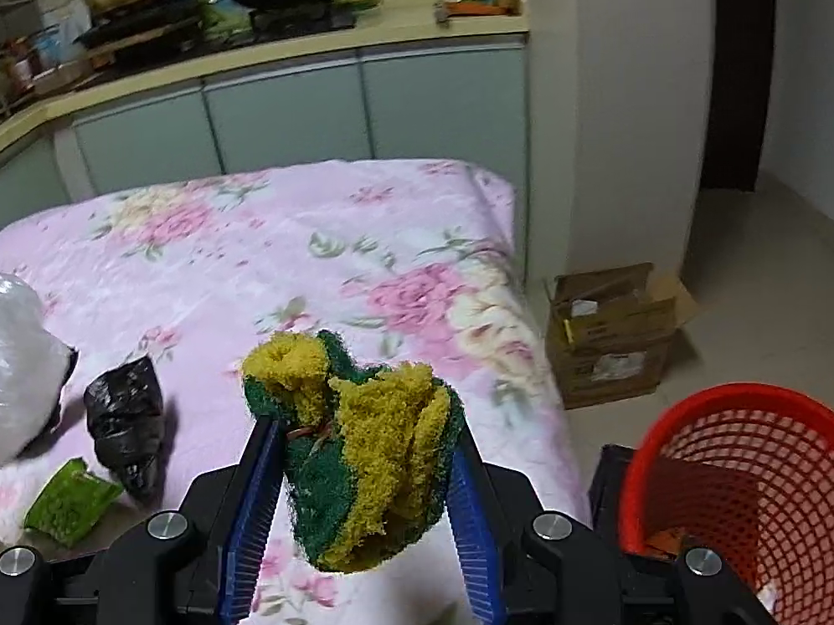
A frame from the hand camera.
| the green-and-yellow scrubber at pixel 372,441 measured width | 41mm |
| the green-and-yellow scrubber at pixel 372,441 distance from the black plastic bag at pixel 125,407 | 218mm |
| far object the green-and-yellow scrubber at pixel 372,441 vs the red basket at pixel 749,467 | the red basket |
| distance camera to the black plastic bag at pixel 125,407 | 268mm |
